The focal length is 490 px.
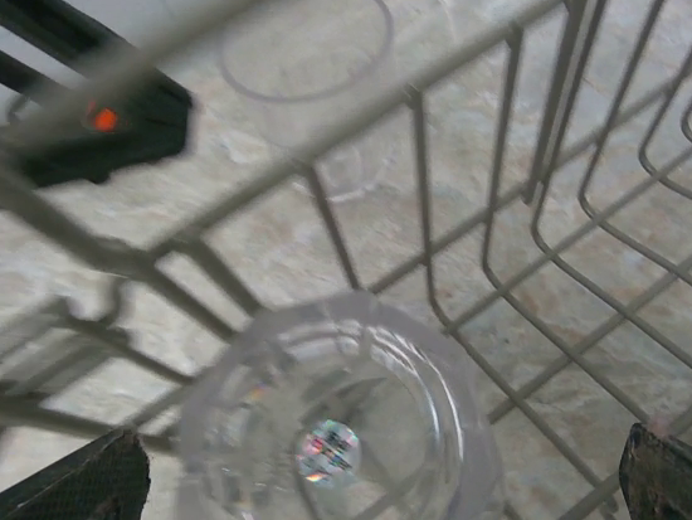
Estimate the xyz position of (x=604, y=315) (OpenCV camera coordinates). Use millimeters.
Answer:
(128, 27, 236)

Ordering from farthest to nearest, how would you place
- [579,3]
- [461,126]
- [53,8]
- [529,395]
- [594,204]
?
1. [461,126]
2. [594,204]
3. [529,395]
4. [579,3]
5. [53,8]

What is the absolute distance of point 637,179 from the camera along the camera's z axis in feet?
0.881

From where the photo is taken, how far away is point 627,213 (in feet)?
0.853

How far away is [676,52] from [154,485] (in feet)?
1.295

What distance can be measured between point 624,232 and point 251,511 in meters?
0.238

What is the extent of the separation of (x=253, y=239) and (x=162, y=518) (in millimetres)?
150

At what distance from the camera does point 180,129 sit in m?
0.118

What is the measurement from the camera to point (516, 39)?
0.384 feet

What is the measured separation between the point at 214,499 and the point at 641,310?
21.9 centimetres

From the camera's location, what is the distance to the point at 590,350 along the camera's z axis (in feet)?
0.749

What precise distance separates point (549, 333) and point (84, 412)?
0.789 ft

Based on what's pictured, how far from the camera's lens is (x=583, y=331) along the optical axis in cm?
23.4

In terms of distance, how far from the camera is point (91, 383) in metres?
0.266

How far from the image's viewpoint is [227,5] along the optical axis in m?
0.065

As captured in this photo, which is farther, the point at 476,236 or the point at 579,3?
the point at 476,236

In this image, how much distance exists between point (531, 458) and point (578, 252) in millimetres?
110

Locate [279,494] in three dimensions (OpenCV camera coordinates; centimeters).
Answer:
(-1.4, 4.9, 10.2)

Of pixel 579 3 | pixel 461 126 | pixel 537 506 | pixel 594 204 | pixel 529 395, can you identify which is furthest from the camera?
pixel 461 126

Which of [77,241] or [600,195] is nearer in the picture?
[77,241]

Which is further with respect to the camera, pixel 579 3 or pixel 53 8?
pixel 579 3

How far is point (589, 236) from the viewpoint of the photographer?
258mm

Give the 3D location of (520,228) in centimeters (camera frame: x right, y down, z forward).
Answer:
(9.6, -1.7, 26.7)
